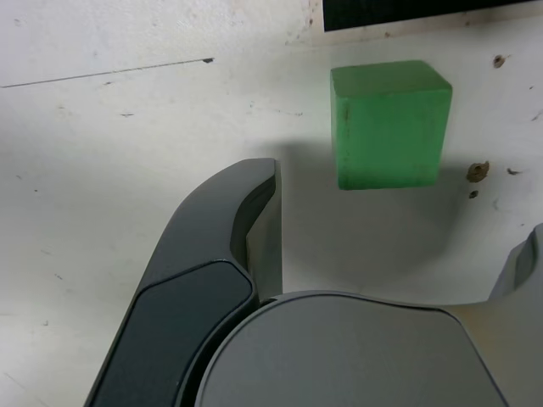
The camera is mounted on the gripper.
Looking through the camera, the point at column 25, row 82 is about 16.0 cm away.
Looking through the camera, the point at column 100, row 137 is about 17.5 cm away.
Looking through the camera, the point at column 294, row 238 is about 20.3 cm away.
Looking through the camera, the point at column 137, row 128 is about 17.0 cm away.
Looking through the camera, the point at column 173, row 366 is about 5.8 cm away.
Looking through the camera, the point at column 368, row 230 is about 19.4 cm away.
